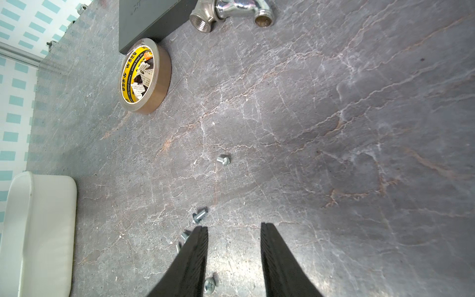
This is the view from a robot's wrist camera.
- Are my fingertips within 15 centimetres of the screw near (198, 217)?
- Yes.
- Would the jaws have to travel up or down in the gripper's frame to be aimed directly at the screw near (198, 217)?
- Down.
